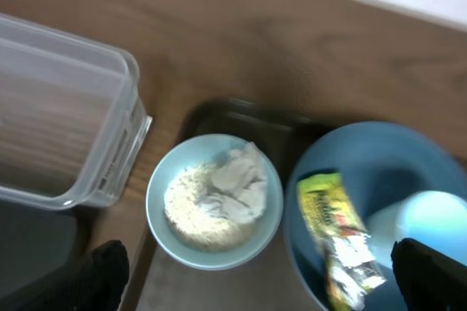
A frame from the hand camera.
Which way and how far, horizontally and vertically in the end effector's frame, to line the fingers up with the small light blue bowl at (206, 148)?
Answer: Move 5.2 centimeters to the left and 4.3 centimeters down.
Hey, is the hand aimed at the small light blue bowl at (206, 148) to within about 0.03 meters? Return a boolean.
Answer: false
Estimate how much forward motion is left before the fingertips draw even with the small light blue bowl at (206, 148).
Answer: 18.2 centimeters from the fingertips.
